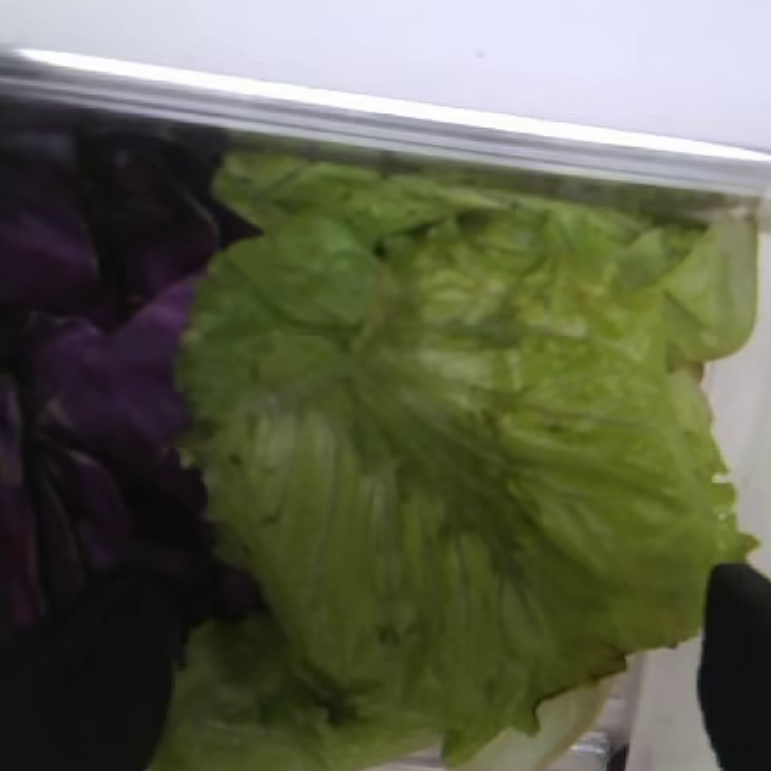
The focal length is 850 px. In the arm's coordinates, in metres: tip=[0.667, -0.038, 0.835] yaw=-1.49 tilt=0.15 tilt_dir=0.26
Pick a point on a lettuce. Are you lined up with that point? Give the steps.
Lettuce: pixel (453, 450)
Spot straight below the gripper: (438, 545)
Gap right in the picture ≈ 0.002 m
Gap up in the picture ≈ 0.018 m
Picture right, in the arm's axes = (cos(yaw), sin(yaw)) = (cos(-1.49), sin(-1.49)) = (0.081, -0.997)
Picture up, in the arm's axes = (-sin(yaw), cos(yaw)) = (0.997, 0.081)
Move = gap right × picture right + gap up × picture up = 0.002 × (0.081, -0.997) + 0.018 × (0.997, 0.081) = (0.018, -0.001) m
Goal = tip + move = (0.667, -0.038) + (0.018, -0.001) = (0.685, -0.039) m
Distance to move = √(0.018² + (-0.001)²) = 0.018 m
Lined up (within 0.02 m)? 0.018 < 0.02, so yes
